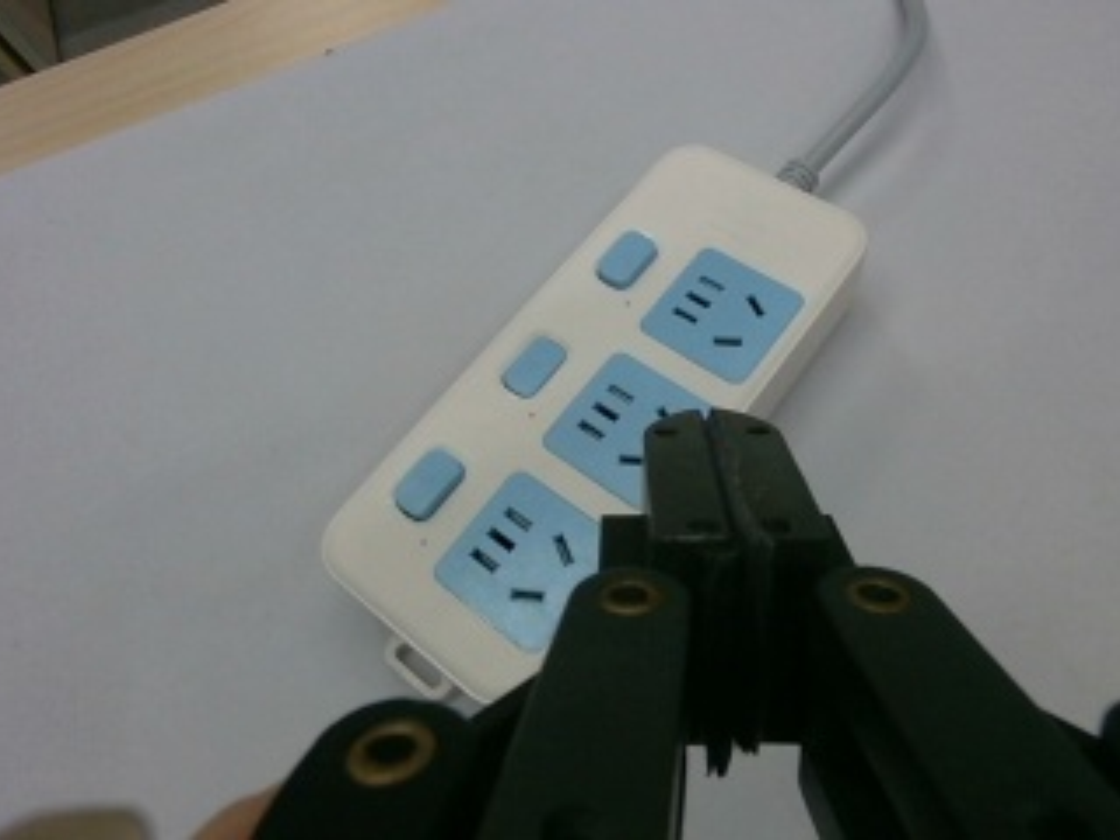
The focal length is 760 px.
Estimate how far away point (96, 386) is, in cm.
25.3
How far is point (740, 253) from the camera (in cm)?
21.7
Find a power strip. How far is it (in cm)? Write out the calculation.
Location: (684, 316)
Edge pixels: (396, 634), (795, 193)
Span in the image = √((795 - 396)² + (634 - 193)²) = 595 px
Physical span ≈ 16.3 cm
Distance = focal length × physical span / span in the image = 760 × 16.3 / 595 = 20.8 cm
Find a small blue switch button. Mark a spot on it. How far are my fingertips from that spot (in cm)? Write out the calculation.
Where the fingertips would meet: at (709, 471), depth ≈ 11.4 cm
Small blue switch button: at (428, 481), depth ≈ 19.3 cm
Ahead = object depth - fingertip depth = 19.3 - 11.4 = 7.9 cm
Right of the fingertips ≈ -6.4 cm
Down from the fingertips ≈ 0.8 cm
Straight-line distance = √(ahead² + right² + down²) = √(7.9² + (-6.4)² + 0.8²) = 10.2 cm
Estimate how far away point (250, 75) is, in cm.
35.1
